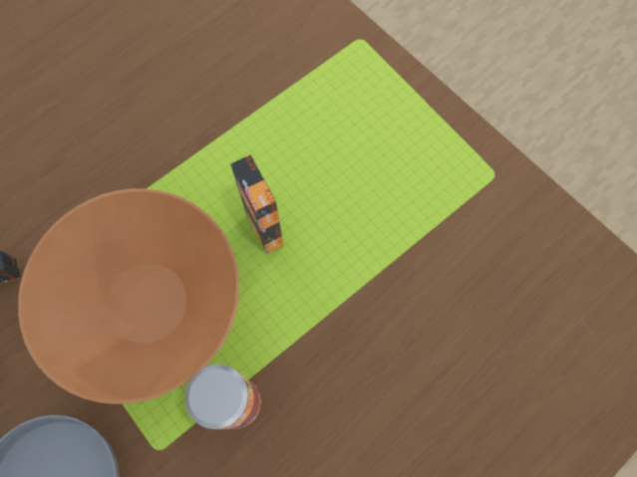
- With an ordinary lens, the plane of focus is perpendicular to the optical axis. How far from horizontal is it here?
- 18°
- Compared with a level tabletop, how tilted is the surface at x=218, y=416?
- 0°
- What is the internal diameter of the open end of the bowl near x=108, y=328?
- 0.21m
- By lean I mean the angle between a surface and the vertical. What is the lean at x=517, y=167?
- 90°
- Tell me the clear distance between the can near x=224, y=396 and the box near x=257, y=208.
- 0.14m
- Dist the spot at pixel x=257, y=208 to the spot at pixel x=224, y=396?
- 0.17m
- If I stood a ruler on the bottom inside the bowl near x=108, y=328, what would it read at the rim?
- 0.06m
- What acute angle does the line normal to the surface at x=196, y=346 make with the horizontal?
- 46°
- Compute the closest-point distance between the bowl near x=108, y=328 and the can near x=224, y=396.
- 0.01m
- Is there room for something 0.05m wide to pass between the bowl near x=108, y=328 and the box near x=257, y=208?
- no
